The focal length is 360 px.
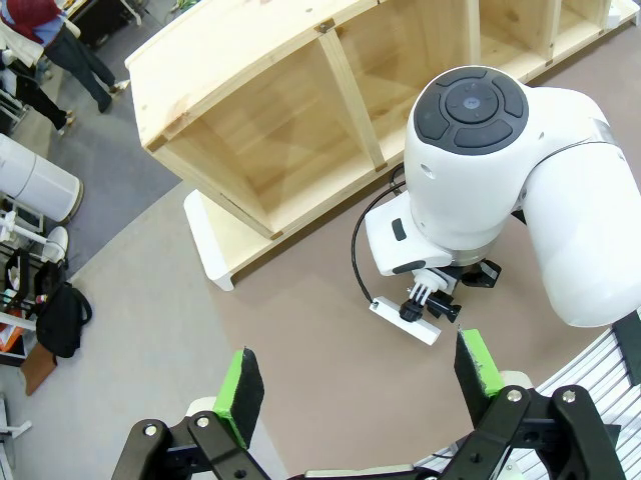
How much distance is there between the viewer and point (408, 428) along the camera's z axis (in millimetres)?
464

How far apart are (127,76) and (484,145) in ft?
10.756

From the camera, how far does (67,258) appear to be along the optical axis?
84.45 inches

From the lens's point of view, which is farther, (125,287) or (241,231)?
(125,287)

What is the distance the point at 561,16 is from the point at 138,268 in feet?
6.824

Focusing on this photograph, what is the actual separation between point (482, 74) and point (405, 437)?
46.8cm

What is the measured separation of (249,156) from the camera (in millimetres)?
610

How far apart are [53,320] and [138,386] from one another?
0.807 metres

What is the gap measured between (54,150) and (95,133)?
0.750m

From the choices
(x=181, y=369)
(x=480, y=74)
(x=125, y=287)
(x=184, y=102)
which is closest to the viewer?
(x=480, y=74)

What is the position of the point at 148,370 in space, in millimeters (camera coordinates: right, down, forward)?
(-862, 631, 1612)

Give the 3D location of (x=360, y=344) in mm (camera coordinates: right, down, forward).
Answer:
(59, 148, 526)

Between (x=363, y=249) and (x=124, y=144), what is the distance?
2.374 m

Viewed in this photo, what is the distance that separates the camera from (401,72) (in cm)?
56.6

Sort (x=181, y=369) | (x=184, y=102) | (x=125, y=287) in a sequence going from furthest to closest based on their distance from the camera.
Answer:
(x=125, y=287) > (x=181, y=369) > (x=184, y=102)

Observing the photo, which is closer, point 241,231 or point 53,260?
point 241,231

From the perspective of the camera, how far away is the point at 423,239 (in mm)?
310

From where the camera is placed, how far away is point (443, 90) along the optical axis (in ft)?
0.631

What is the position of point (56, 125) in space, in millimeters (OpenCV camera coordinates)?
(-2481, -1127, 2645)

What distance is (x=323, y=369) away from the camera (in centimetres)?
53.3

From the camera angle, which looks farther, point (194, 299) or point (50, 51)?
point (50, 51)

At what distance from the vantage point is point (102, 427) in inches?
62.96

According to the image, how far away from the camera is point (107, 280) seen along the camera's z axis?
1.907 meters
